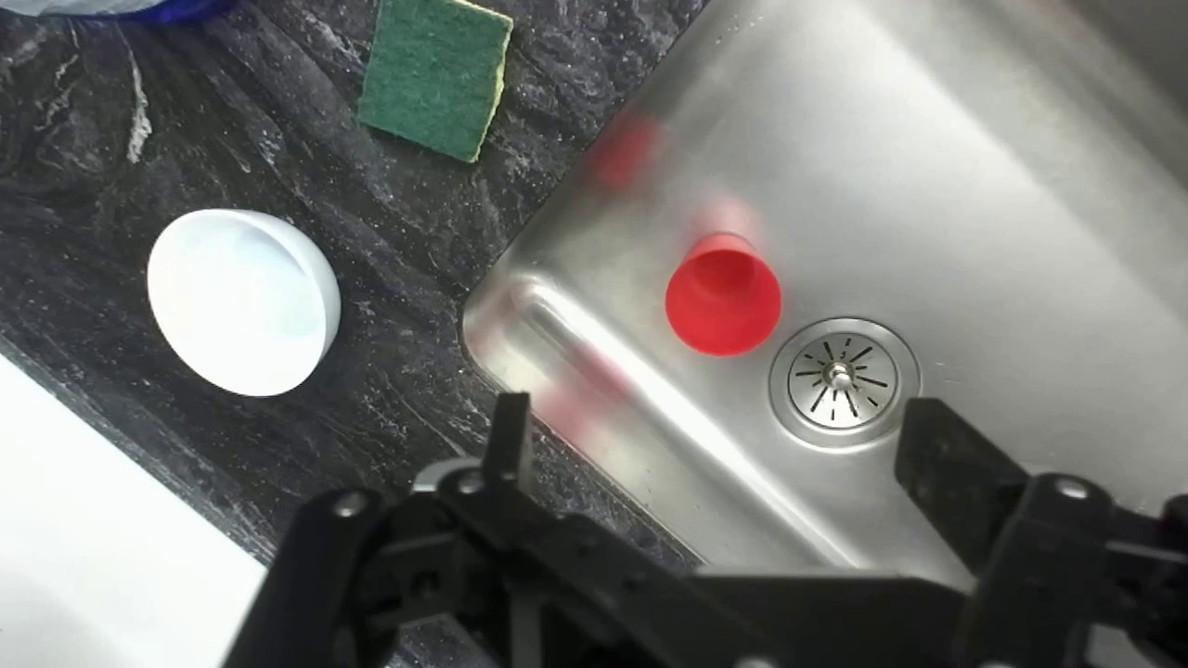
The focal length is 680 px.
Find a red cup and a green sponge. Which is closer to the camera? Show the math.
Red cup: pixel (724, 300), depth ≈ 53.7 cm
Green sponge: pixel (434, 68), depth ≈ 36.4 cm
Depths: 36.4 < 53.7
Closer to the camera: green sponge
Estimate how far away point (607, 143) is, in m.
0.512
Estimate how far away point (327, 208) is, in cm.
42.6
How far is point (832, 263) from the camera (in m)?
0.520
